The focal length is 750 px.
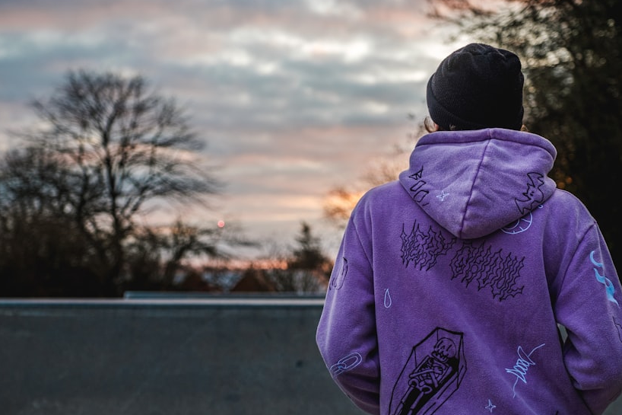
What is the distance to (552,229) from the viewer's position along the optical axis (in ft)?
5.49

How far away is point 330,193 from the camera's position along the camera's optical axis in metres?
26.0

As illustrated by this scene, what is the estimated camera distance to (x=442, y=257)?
1.71 meters

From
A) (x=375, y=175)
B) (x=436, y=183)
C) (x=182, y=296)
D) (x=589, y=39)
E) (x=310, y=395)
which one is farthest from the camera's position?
(x=375, y=175)

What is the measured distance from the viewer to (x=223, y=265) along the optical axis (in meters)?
23.7

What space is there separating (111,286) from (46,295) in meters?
1.91

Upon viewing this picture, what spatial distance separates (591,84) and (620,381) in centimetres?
1200

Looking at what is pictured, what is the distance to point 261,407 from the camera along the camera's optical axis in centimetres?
501

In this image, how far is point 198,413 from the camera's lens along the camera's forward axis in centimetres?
502

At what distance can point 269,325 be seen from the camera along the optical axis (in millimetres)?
5250

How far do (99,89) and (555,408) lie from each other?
1045 inches

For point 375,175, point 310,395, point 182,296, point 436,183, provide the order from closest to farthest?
point 436,183
point 310,395
point 182,296
point 375,175

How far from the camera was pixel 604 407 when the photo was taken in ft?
5.57

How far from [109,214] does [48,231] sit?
8.48 meters

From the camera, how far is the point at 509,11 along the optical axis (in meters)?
14.3

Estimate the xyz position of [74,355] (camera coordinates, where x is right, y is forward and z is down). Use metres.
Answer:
(-1.68, 5.33, 1.05)

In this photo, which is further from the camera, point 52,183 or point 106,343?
point 52,183

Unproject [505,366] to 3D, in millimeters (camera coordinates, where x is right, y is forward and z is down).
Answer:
(421, 1640, 344)

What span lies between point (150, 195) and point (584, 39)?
54.2 feet

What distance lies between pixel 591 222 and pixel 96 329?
170 inches

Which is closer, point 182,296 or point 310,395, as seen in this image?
point 310,395

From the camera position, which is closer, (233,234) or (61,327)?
(61,327)

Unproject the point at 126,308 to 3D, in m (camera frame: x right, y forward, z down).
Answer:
(-1.31, 5.33, 0.71)
